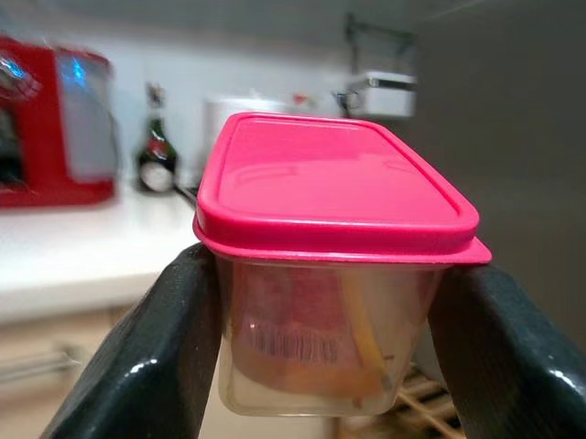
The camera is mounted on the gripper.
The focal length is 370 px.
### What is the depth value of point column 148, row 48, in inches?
34.5

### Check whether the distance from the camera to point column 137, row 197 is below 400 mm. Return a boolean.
False

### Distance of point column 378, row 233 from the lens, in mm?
72

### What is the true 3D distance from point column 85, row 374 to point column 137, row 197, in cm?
84.8

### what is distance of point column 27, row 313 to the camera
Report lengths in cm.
37.3

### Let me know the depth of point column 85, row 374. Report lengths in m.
0.059

